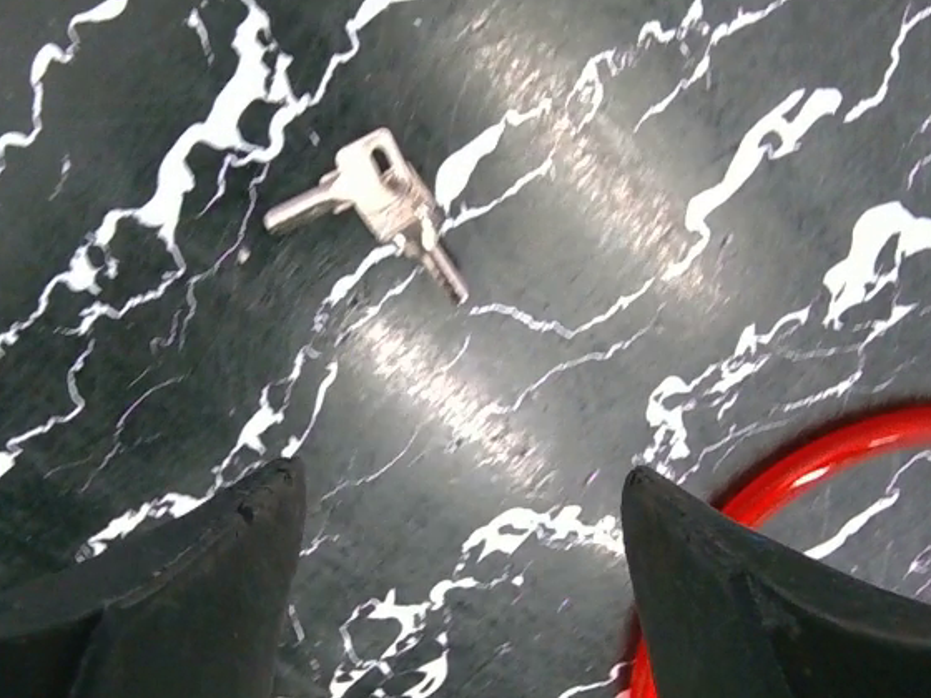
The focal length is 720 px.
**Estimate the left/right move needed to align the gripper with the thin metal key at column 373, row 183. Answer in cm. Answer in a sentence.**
The TCP must translate sideways to align with the thin metal key at column 373, row 183, by 2.3cm to the left.

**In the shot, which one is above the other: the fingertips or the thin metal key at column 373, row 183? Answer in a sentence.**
The thin metal key at column 373, row 183 appears above the fingertips in the shot.

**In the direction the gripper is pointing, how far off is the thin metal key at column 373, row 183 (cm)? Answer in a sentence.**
Along the tool axis, the thin metal key at column 373, row 183 sits beyond the tool tip by 8.2cm.

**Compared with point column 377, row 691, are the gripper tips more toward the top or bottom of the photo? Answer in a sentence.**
The gripper tips are nearer the top of the photo than point column 377, row 691.

